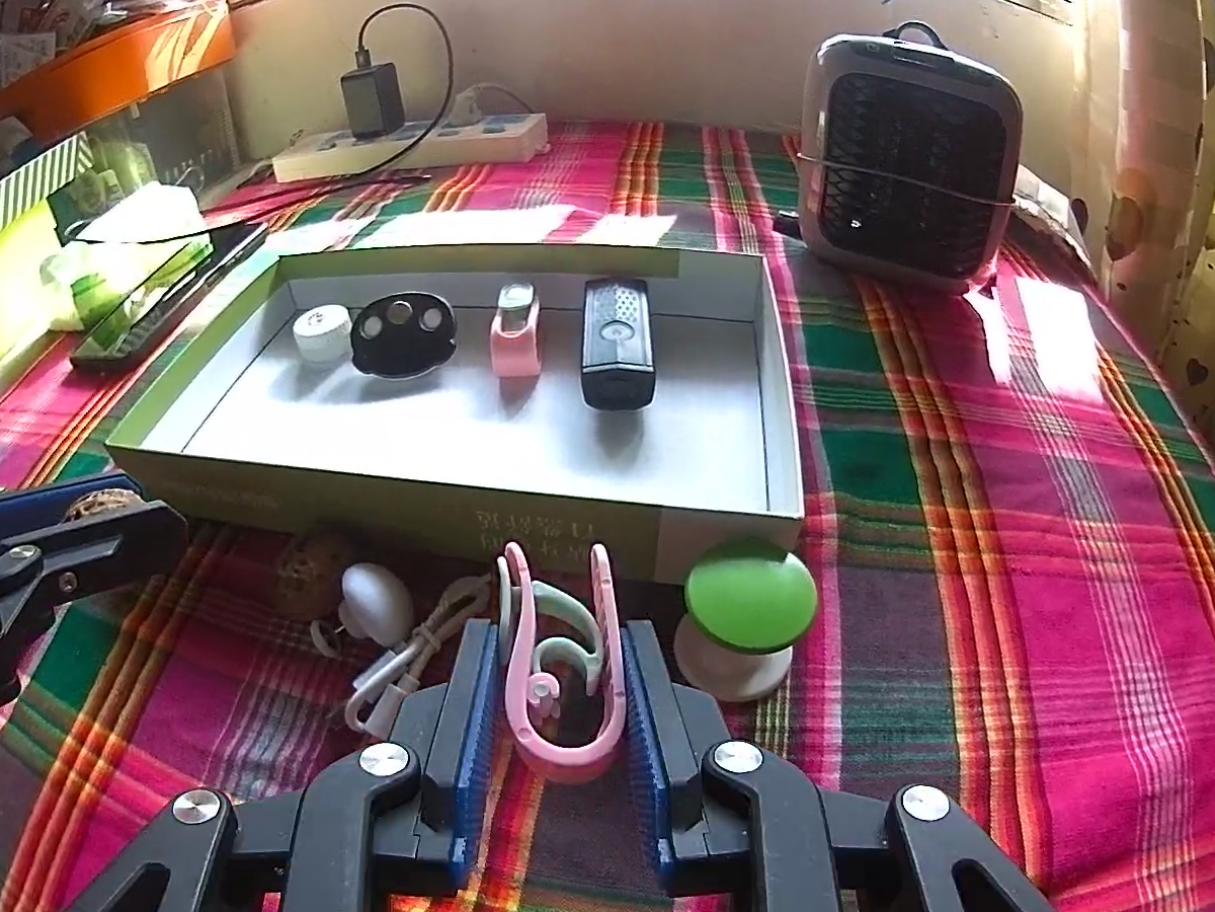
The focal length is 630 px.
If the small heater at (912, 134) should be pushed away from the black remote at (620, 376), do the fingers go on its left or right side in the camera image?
left
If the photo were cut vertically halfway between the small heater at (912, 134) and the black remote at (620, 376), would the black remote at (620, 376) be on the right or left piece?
left
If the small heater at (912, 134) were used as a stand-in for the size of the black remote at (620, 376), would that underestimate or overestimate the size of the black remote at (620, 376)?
overestimate
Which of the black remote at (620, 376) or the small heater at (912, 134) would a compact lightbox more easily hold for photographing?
the black remote
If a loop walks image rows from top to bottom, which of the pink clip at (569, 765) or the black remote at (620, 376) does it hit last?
the pink clip
